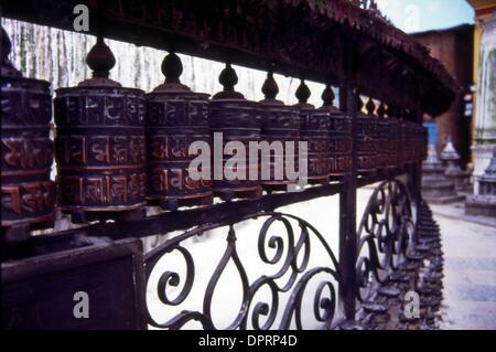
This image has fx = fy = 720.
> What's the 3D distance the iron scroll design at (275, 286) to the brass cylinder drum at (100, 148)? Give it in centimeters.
Somewhere around 90.5 centimeters.
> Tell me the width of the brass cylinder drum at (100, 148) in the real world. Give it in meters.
About 0.215 meters, judging by the image.
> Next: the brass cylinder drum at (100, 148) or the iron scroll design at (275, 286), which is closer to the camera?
Going with the brass cylinder drum.
